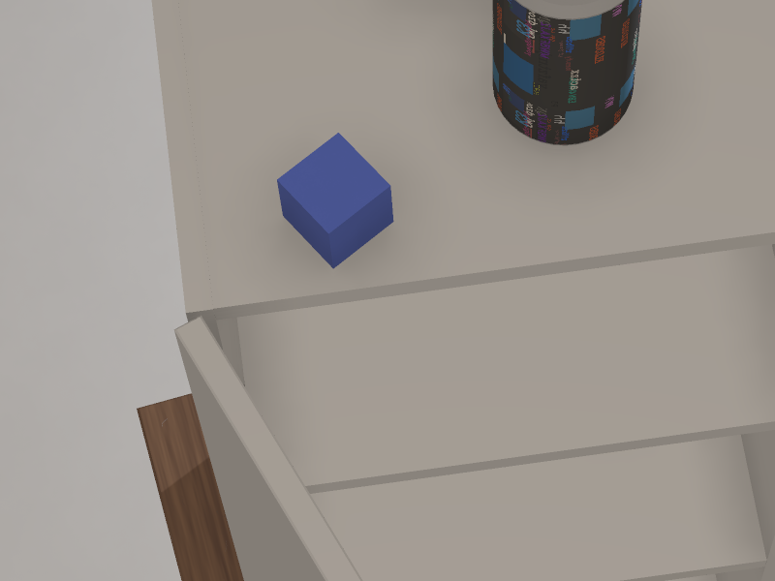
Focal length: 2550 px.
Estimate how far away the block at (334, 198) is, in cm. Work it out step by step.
Actual size ≈ 4.9 cm
Endpoints: (304, 159), (368, 241)
Apparent size = √((368 − 304)² + (241 − 159)²) = 104 px
Depth = focal length × actual size ÷ apparent size = 2550 × 4.9 ÷ 104 = 120.1 cm
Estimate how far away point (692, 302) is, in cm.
141.7
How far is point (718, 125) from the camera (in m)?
1.192
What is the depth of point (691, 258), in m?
1.429
